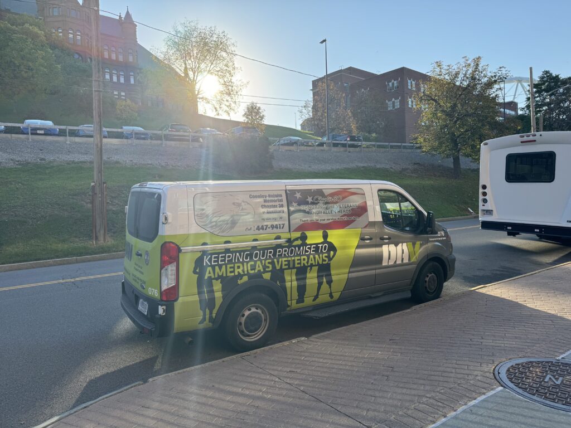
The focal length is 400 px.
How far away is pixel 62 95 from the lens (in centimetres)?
5000

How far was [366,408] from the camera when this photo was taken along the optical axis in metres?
3.22

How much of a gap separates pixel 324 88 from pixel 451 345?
5849 centimetres

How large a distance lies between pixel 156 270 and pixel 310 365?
195 centimetres

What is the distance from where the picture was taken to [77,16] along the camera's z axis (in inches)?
2438

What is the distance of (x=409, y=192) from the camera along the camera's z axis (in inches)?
1008

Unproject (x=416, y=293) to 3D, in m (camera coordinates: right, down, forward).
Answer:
(2.18, 1.33, 6.62)

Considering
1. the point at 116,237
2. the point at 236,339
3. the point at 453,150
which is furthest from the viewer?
the point at 453,150

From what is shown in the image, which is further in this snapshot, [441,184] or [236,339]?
[441,184]

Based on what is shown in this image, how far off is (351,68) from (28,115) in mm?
55396

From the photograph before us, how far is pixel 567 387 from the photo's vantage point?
11.4ft

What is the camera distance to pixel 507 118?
112ft

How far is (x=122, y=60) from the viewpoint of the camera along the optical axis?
69812mm

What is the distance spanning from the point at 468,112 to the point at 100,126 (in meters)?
28.7

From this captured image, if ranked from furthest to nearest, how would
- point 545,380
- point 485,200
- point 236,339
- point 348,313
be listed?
point 485,200
point 348,313
point 236,339
point 545,380

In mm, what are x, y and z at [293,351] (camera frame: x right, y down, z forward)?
(92, 1578, 4539)

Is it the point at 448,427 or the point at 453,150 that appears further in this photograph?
the point at 453,150

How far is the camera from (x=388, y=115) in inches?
2382

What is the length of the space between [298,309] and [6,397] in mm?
3241

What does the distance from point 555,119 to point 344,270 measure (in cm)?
4478

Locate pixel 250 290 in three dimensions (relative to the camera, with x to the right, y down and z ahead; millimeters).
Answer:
(-422, 921, 4801)

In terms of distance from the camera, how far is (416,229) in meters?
6.50

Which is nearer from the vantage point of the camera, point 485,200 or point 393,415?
point 393,415
